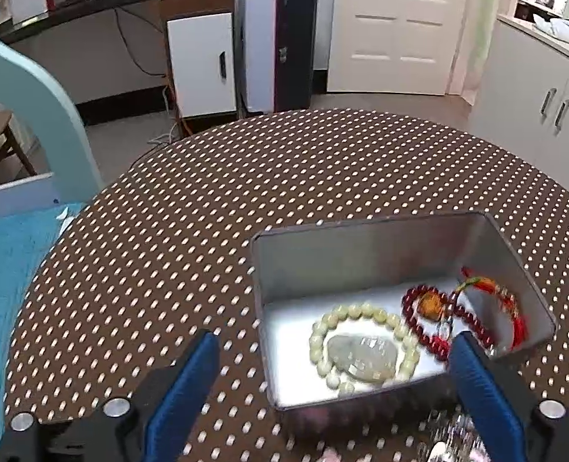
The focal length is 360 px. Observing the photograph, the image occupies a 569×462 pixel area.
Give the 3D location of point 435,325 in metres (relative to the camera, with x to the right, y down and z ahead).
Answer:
(0.097, 0.062, 0.214)

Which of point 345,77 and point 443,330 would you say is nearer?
point 443,330

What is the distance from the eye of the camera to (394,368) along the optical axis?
0.636 feet

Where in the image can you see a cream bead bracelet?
(327, 325)

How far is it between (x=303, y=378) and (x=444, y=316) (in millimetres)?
101

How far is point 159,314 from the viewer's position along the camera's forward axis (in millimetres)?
231

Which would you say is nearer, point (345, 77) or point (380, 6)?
point (380, 6)

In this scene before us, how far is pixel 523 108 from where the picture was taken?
3.064ft

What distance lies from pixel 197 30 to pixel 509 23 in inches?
45.74

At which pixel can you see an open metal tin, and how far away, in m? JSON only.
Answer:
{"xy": [381, 231], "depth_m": 0.199}

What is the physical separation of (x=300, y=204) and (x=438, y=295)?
138 millimetres

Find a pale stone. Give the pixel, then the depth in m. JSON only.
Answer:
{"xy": [364, 359], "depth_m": 0.198}

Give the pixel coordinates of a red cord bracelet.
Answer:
(504, 300)

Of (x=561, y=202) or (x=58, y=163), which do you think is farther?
(x=58, y=163)

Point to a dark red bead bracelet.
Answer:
(422,314)

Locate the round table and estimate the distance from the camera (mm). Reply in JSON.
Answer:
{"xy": [216, 214], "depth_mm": 299}

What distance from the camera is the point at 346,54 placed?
1913mm

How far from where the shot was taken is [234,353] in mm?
210

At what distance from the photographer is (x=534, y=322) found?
0.153 metres

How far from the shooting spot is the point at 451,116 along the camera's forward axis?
1.944 m

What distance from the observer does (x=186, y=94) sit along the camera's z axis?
4.799 ft

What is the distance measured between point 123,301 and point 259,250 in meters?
0.120

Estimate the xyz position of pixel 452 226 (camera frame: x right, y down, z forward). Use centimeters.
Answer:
(10.2, -0.3, 20.3)
